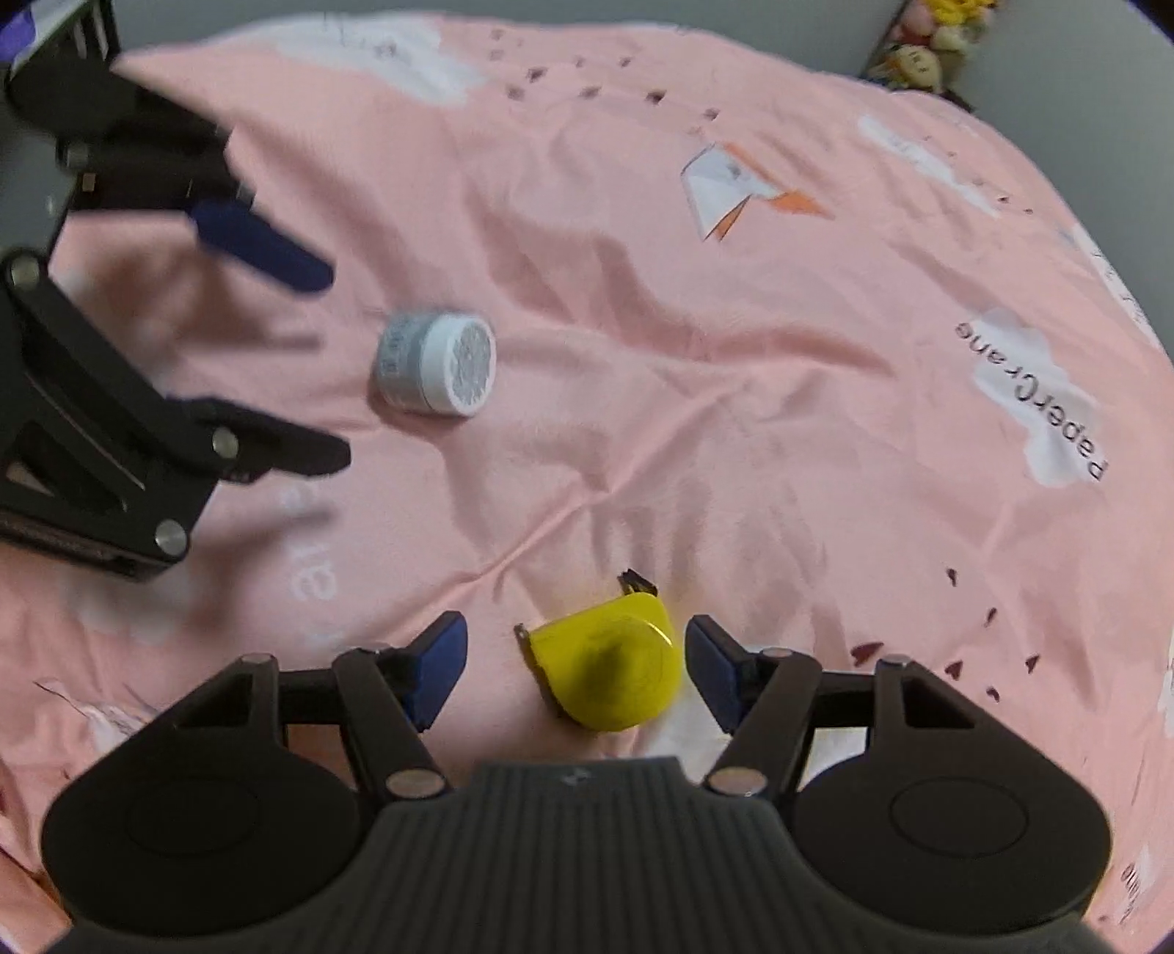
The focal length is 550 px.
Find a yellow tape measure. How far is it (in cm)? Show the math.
Location: (610, 665)
Edges: (547, 692), (674, 629)
Size in pixels = √((674 − 547)² + (692 − 629)²) = 142 px
Real size ≈ 5.2 cm
Distance from the camera = focal length × real size / size in pixels = 550 × 5.2 / 142 = 20.1 cm
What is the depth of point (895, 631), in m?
0.20
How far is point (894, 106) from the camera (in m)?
0.49
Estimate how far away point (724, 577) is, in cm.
20.7
